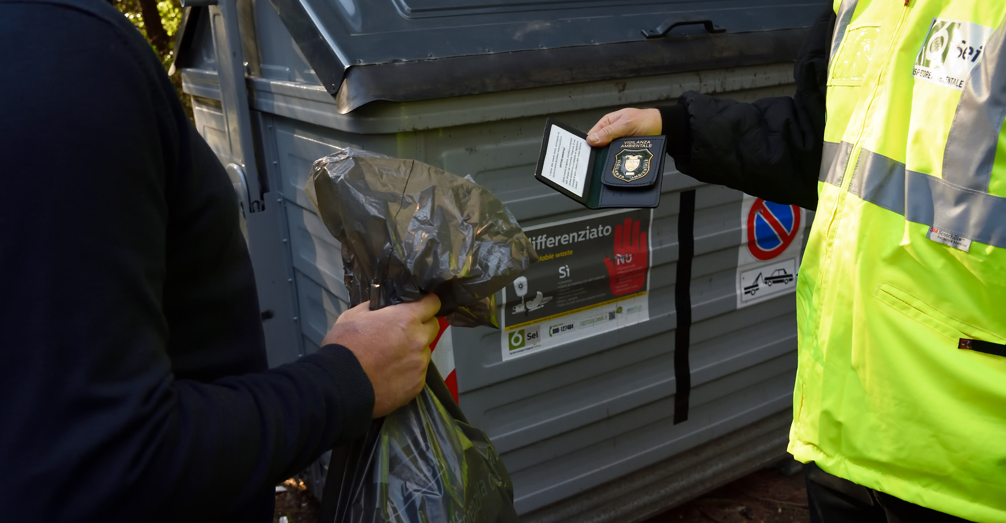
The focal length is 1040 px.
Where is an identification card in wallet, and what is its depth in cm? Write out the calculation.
Pixel: (602, 168)
Edge pixels: (538, 157), (662, 178)
Apparent span = sqrt((662 - 538)**2 + (178 - 157)**2) = 126 px
True span ~ 19.1 cm
Distance = focal length * true span / apparent span = 1040 * 19.1 / 126 = 157.7 cm
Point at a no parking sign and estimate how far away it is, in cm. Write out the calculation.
Pixel: (767, 250)
Edge pixels: (759, 301), (776, 203)
Apparent span = sqrt((776 - 759)**2 + (301 - 203)**2) = 99 px
True span ~ 21.2 cm
Distance = focal length * true span / apparent span = 1040 * 21.2 / 99 = 222.7 cm
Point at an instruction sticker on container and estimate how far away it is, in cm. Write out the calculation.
Pixel: (578, 282)
Edge pixels: (502, 346), (651, 221)
Apparent span = sqrt((651 - 502)**2 + (346 - 221)**2) = 194 px
True span ~ 35.9 cm
Distance = focal length * true span / apparent span = 1040 * 35.9 / 194 = 192.5 cm
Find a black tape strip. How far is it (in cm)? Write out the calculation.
Pixel: (684, 304)
Edge pixels: (678, 423), (688, 191)
Apparent span = sqrt((688 - 678)**2 + (423 - 191)**2) = 232 px
True span ~ 46.9 cm
Distance = focal length * true span / apparent span = 1040 * 46.9 / 232 = 210.2 cm
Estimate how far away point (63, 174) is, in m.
0.962
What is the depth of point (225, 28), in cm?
197.5
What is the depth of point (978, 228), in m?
1.155
